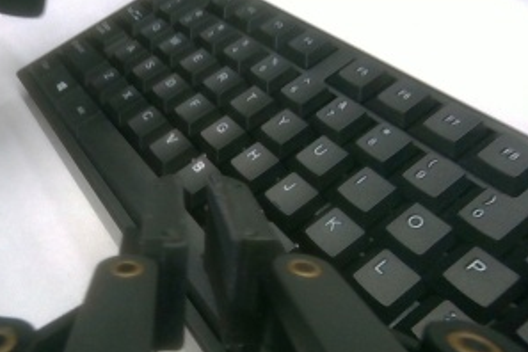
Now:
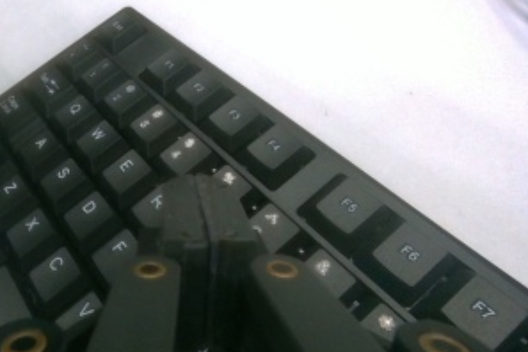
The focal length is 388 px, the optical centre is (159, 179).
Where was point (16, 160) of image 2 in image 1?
[110, 62]
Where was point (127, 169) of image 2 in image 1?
[198, 60]
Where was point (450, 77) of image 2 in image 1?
[447, 12]
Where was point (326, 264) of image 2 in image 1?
[345, 104]
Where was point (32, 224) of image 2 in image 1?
[127, 96]
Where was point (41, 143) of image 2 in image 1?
[131, 48]
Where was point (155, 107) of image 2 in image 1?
[218, 23]
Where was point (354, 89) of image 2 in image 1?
[371, 22]
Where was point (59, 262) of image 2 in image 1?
[149, 115]
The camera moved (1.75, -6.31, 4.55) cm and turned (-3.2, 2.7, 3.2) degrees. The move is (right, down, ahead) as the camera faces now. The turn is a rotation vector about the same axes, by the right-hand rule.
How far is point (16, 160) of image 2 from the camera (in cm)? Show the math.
Match in image 1: (110, 62)
Lens distortion: small
Without the rotation = (110, 62) rotated by (3.2, -2.7, -3.2) degrees = (83, 40)
Disparity in y = 40 - 160 = -120 px
Pixels from centre = 40 - 179 = -139 px
Depth = (focal length · move down - pixels from centre · move ahead) / disparity = (388 · (-6.31) - (-139) · 4.55) / (-120) = (-2448.28 - (-632.45)) / (-120) = -1815.83 / (-120) = 15.1 cm
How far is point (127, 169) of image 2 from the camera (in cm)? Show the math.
Match in image 1: (198, 60)
Lens distortion: small
Without the rotation = (198, 60) rotated by (3.2, -2.7, -3.2) degrees = (173, 35)
Disparity in y = 35 - 169 = -134 px
Pixels from centre = 35 - 179 = -144 px
Depth = (focal length · move down - pixels from centre · move ahead) / disparity = (388 · (-6.31) - (-144) · 4.55) / (-134) = (-2448.28 - (-655.2)) / (-134) = -1793.08 / (-134) = 13.4 cm
